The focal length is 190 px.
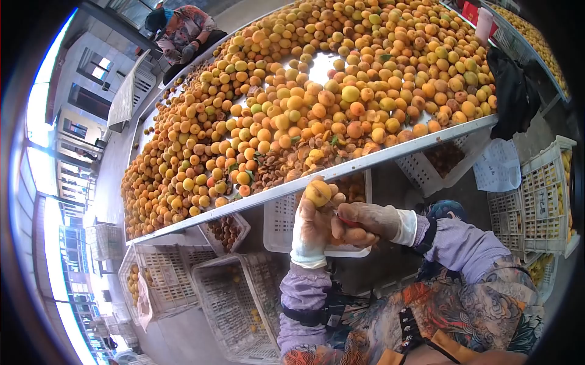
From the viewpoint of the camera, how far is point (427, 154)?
0.68 metres

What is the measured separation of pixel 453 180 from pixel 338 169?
16.46 inches

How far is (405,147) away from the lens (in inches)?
14.18

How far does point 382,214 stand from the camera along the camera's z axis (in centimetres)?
28.6

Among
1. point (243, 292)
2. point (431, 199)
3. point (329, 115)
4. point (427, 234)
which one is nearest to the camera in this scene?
point (427, 234)

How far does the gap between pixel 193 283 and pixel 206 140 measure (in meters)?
0.66

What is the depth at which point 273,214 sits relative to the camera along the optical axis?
67.9 cm

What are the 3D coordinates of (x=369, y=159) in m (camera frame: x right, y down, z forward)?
(0.149, -0.059, 0.383)

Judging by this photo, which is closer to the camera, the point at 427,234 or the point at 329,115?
the point at 427,234

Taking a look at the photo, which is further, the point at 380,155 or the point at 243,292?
the point at 243,292

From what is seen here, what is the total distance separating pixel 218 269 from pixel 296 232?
2.520 ft

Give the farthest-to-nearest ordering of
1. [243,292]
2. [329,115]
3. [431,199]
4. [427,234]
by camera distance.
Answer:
[243,292], [431,199], [329,115], [427,234]

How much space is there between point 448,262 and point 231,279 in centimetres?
100.0

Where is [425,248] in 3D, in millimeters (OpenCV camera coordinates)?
(230, 114, 275)

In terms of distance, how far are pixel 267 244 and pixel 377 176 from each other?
534 mm

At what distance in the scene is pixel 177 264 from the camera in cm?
70.9

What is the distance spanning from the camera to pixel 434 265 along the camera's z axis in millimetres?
330

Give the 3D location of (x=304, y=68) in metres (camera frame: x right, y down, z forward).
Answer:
(0.013, -0.407, 0.548)

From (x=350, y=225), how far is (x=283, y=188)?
19.6 centimetres

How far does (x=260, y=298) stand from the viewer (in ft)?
2.08

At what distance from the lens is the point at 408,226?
0.925ft

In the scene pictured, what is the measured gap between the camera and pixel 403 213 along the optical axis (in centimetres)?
29.7

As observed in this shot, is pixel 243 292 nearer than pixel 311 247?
No
